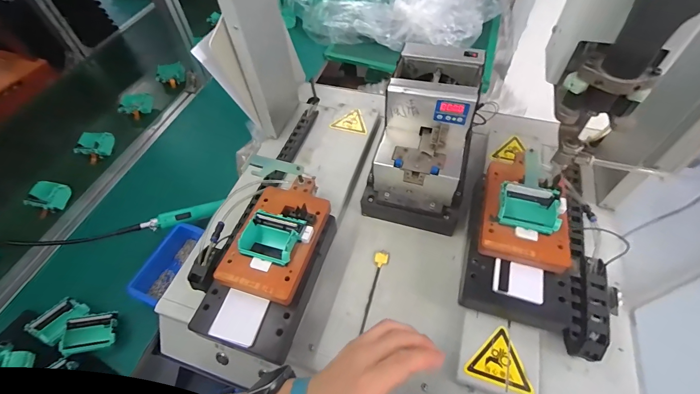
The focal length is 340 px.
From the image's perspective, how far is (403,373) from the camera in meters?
0.292

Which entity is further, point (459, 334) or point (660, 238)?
point (660, 238)

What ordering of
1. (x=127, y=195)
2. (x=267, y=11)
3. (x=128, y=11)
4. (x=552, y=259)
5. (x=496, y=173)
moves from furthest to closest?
1. (x=128, y=11)
2. (x=127, y=195)
3. (x=267, y=11)
4. (x=496, y=173)
5. (x=552, y=259)

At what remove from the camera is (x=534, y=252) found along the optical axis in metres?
0.405

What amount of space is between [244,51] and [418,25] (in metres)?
0.686

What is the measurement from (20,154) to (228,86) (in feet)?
2.924

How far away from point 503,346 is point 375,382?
0.207 metres

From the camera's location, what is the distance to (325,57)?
1060 millimetres

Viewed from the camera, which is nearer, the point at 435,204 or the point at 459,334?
the point at 459,334

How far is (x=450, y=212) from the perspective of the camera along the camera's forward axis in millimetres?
507

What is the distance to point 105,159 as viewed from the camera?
82.5 cm

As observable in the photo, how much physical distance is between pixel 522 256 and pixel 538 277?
3.4 cm

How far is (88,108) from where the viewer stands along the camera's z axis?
114.0 centimetres

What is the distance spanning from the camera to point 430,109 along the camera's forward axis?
0.472 m

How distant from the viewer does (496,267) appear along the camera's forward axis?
0.416 m

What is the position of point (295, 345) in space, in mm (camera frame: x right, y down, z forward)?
(-71, 194, 438)

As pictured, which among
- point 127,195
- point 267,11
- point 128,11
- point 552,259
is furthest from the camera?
point 128,11

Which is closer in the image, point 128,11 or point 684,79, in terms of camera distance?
point 684,79

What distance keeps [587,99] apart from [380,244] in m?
0.318

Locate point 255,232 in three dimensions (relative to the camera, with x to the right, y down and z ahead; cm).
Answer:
(-12.6, 4.8, 44.5)

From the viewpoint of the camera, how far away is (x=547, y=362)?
42.1 cm

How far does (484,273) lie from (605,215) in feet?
0.936

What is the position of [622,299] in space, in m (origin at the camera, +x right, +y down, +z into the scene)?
(0.367, 0.138, 0.452)
